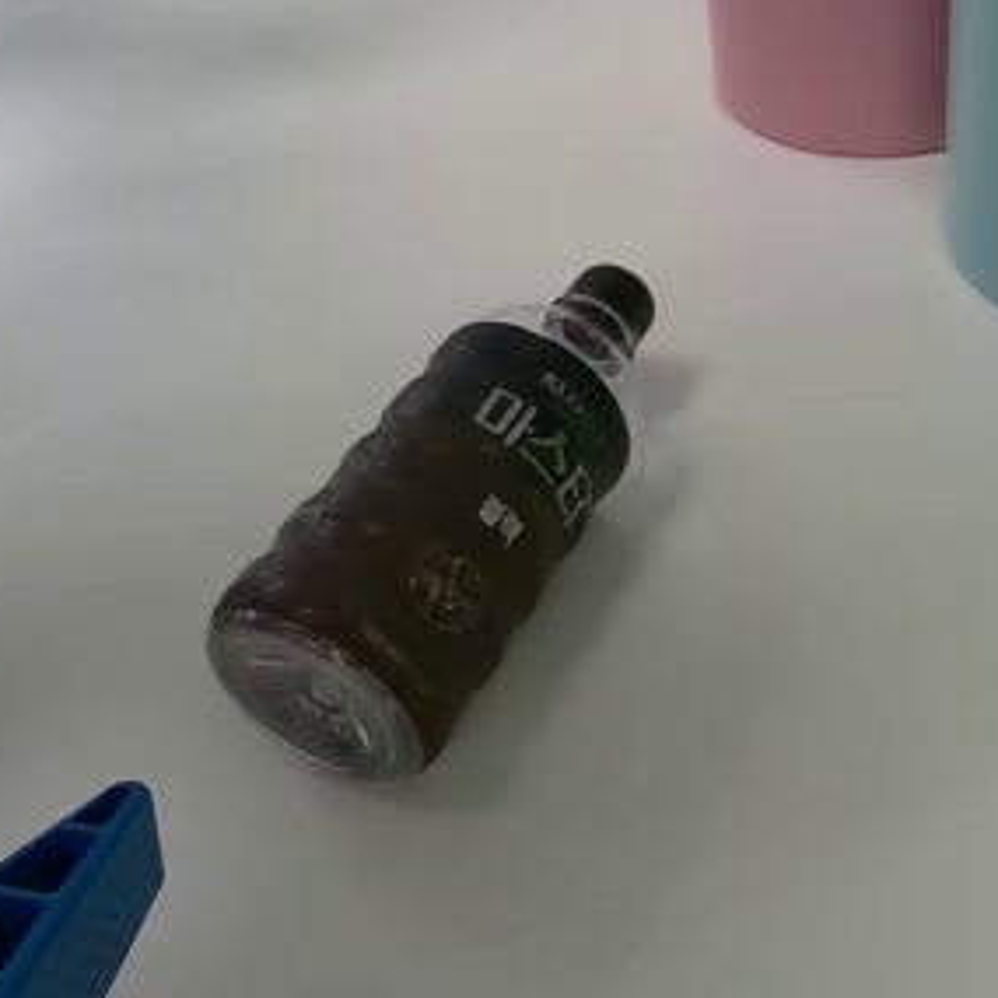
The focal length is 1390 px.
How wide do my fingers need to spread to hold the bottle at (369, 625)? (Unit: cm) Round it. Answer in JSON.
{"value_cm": 6}
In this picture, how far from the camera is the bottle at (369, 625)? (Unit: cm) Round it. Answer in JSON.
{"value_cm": 33}
